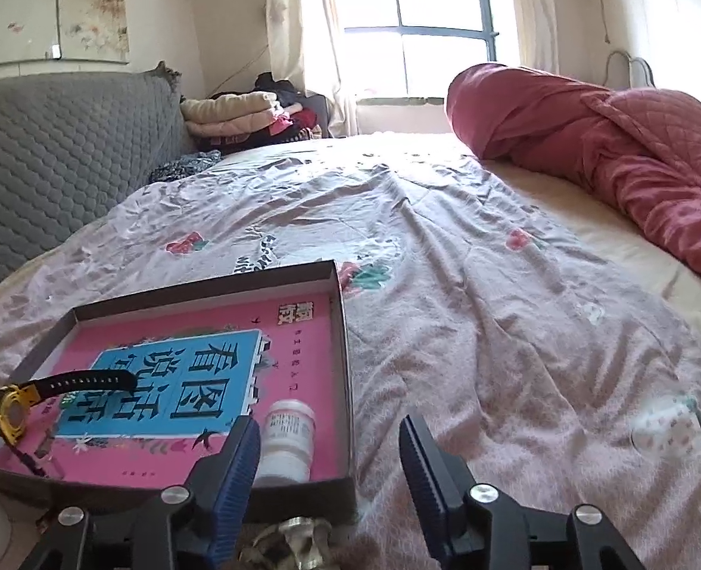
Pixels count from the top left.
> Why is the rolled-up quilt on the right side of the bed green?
It is not green; it is pinkish-red.
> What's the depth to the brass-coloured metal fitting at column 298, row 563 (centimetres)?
10.5 centimeters
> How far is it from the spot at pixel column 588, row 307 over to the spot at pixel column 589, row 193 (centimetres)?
56.4 centimeters
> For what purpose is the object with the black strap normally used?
Telling the time
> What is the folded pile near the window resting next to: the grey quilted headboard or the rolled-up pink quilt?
The grey quilted headboard
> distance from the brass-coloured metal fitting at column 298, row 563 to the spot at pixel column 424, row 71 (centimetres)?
373.7 centimeters
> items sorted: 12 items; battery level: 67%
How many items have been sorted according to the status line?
According to the status line, 12 items have been sorted.
